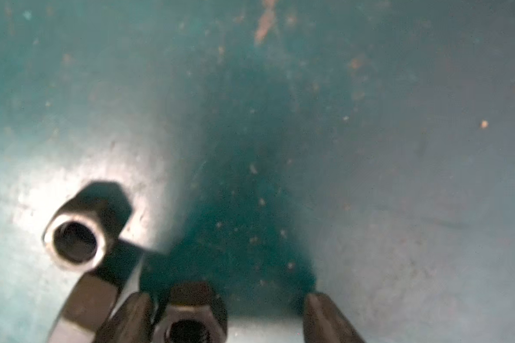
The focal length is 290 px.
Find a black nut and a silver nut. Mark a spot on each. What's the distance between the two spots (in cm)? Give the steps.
Black nut: pixel (190, 329), depth: about 9.1 cm
Silver nut: pixel (92, 300), depth: about 7.9 cm
Gap across the image: about 2.9 cm
Depth gap = 9.1 - 7.9 = 1.2 cm
Total distance = sqrt(gap across the image^2 + depth gap^2) = sqrt(2.9^2 + 1.2^2) = 3.1 cm
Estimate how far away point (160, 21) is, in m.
0.080
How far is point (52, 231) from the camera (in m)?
0.082
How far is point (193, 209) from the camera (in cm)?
9.0
